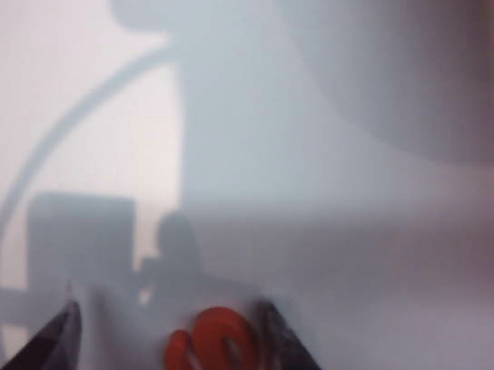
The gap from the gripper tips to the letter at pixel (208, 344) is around 1.5 cm.
